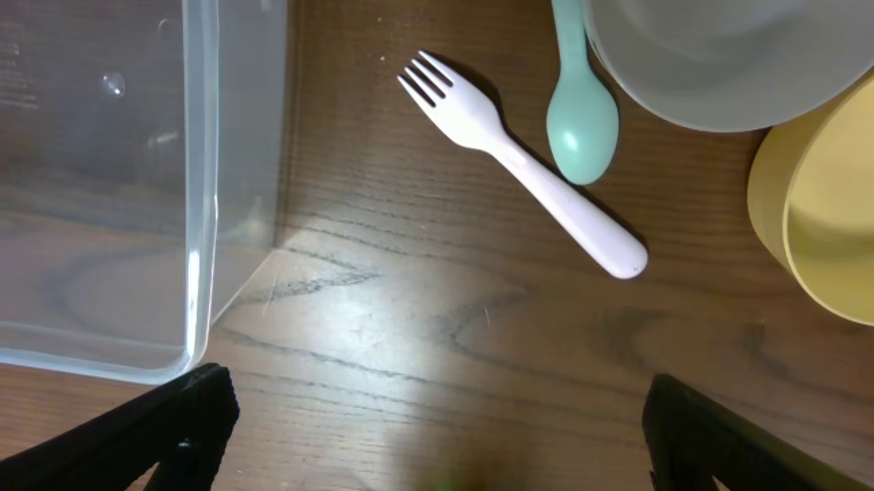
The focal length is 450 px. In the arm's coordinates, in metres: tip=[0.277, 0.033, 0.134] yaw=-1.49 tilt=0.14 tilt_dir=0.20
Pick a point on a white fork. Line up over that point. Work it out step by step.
White fork: pixel (462, 113)
Going straight down, the gripper lands at: (439, 230)
Error right in the image: about 0.011 m
Error up in the image: about 0.060 m
Image right, in the arm's axes = (cos(yaw), sin(yaw)) = (cos(-1.49), sin(-1.49)) = (0.081, -0.997)
Image up, in the arm's axes = (-sin(yaw), cos(yaw)) = (0.997, 0.081)
Move = error right * image right + error up * image up = 0.011 * (0.081, -0.997) + 0.060 * (0.997, 0.081) = (0.061, -0.006) m
Target = tip + move = (0.277, 0.033) + (0.061, -0.006) = (0.338, 0.027) m
Distance to move = sqrt(0.061^2 + (-0.006)^2) = 0.061 m
Lined up to begin with (within 0.02 m)? 0.061 >= 0.02, so no
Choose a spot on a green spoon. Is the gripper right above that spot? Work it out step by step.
Green spoon: pixel (583, 115)
Going straight down, the gripper lands at: (439, 230)
Error right in the image: about 0.067 m
Error up in the image: about 0.060 m
Image right, in the arm's axes = (cos(yaw), sin(yaw)) = (cos(-1.49), sin(-1.49)) = (0.081, -0.997)
Image up, in the arm's axes = (-sin(yaw), cos(yaw)) = (0.997, 0.081)
Move = error right * image right + error up * image up = 0.067 * (0.081, -0.997) + 0.060 * (0.997, 0.081) = (0.065, -0.062) m
Target = tip + move = (0.277, 0.033) + (0.065, -0.062) = (0.342, -0.029) m
Distance to move = sqrt(0.065^2 + (-0.062)^2) = 0.090 m
Lined up (within 0.02 m)? 0.090 >= 0.02, so no
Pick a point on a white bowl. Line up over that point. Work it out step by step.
White bowl: pixel (732, 70)
Going straight down, the gripper lands at: (439, 230)
Error right in the image: about 0.133 m
Error up in the image: about 0.081 m
Image right, in the arm's axes = (cos(yaw), sin(yaw)) = (cos(-1.49), sin(-1.49)) = (0.081, -0.997)
Image up, in the arm's axes = (-sin(yaw), cos(yaw)) = (0.997, 0.081)
Move = error right * image right + error up * image up = 0.133 * (0.081, -0.997) + 0.081 * (0.997, 0.081) = (0.092, -0.126) m
Target = tip + move = (0.277, 0.033) + (0.092, -0.126) = (0.369, -0.093) m
Distance to move = sqrt(0.092^2 + (-0.126)^2) = 0.156 m
Lined up to begin with (within 0.02 m)? 0.156 >= 0.02, so no
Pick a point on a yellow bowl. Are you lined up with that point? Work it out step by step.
Yellow bowl: pixel (814, 254)
Going straight down, the gripper lands at: (439, 230)
Error right in the image: about 0.189 m
Error up in the image: about -0.006 m
Image right, in the arm's axes = (cos(yaw), sin(yaw)) = (cos(-1.49), sin(-1.49)) = (0.081, -0.997)
Image up, in the arm's axes = (-sin(yaw), cos(yaw)) = (0.997, 0.081)
Move = error right * image right + error up * image up = 0.189 * (0.081, -0.997) + (-0.006) * (0.997, 0.081) = (0.009, -0.189) m
Target = tip + move = (0.277, 0.033) + (0.009, -0.189) = (0.286, -0.156) m
Distance to move = sqrt(0.009^2 + (-0.189)^2) = 0.189 m
Lined up (within 0.02 m)? 0.189 >= 0.02, so no
